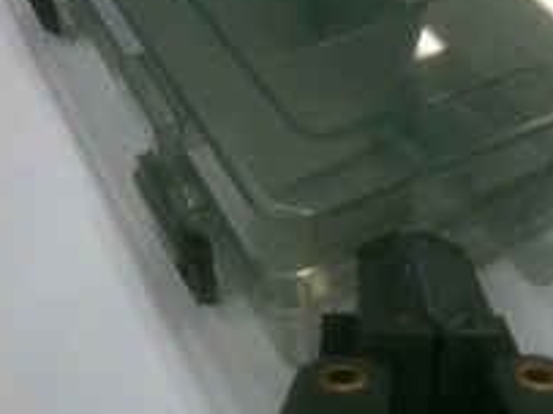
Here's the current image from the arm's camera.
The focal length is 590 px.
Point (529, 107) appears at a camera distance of 11 centimetres.
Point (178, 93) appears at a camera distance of 12 centimetres.
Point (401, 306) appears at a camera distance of 8 centimetres.
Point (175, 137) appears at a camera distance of 12 centimetres.
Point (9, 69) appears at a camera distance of 20 centimetres.
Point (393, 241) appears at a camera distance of 9 centimetres.
